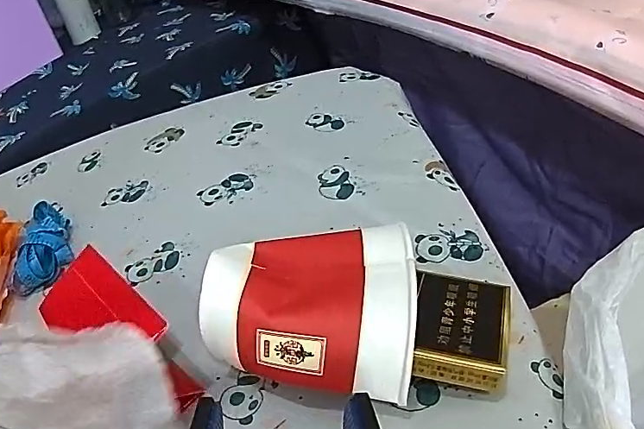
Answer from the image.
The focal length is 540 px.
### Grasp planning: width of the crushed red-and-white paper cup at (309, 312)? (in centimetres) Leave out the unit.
8.5

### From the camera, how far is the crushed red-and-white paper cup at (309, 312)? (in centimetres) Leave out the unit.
20.6

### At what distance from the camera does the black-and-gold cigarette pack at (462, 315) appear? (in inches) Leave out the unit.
8.2

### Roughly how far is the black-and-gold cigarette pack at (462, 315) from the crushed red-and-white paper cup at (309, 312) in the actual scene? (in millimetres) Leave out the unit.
63

